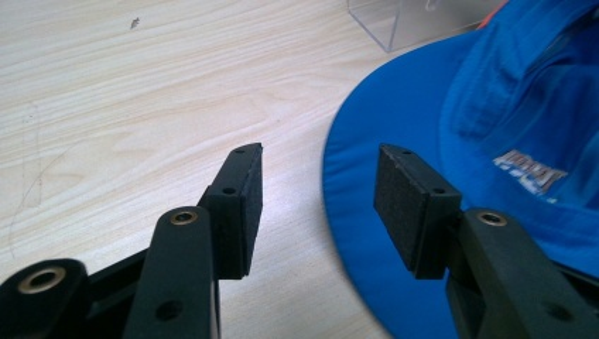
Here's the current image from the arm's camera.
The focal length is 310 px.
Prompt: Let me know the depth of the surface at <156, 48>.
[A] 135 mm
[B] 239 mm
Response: [B]

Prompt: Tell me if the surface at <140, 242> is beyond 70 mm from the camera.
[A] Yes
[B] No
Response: [A]

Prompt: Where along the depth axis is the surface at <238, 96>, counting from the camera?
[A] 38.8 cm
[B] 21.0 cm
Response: [B]

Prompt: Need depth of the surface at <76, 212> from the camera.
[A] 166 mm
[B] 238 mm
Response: [A]

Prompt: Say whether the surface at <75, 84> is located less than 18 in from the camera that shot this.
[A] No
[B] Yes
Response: [B]

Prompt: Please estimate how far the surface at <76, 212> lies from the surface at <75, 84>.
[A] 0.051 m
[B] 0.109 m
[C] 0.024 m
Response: [B]

